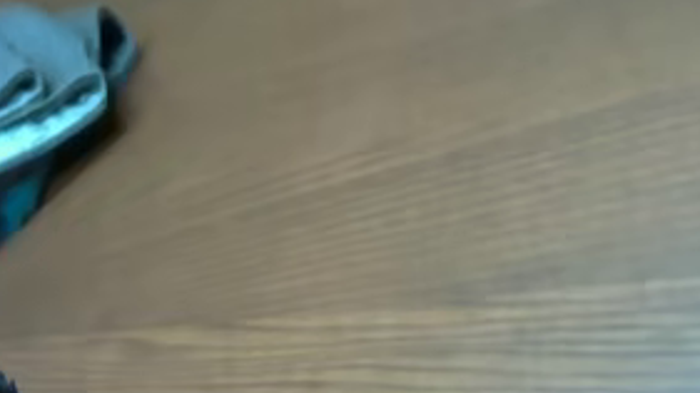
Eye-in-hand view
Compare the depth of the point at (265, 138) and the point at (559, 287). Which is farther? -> The point at (265, 138).
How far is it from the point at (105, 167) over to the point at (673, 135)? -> 16.3 inches.
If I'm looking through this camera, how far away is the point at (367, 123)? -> 20.5 inches.
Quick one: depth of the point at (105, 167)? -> 24.6 inches.
